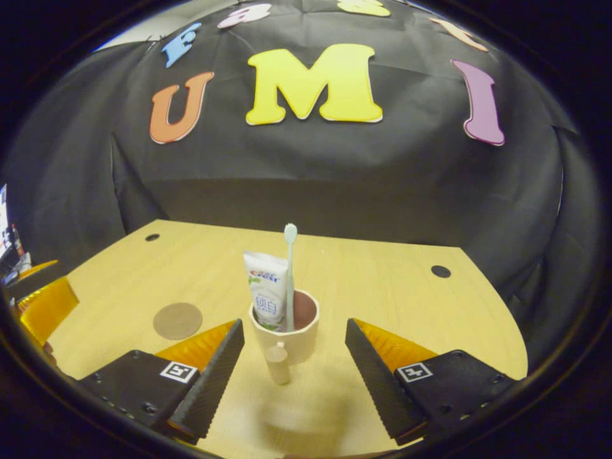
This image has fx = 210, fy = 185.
> Taking depth into account, what's the distance between the pale wood-grain worktop at pixel (384,287) and the spot at (435,269) in cm? Format: JSON
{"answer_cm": 16.4}
> Between the spot at (349,160) and the spot at (142,290), what's the distance in cm? Format: JSON
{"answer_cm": 58.4}
> The spot at (142,290) further away than the stub handle at pixel (278,366)? Format: JSON
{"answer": true}
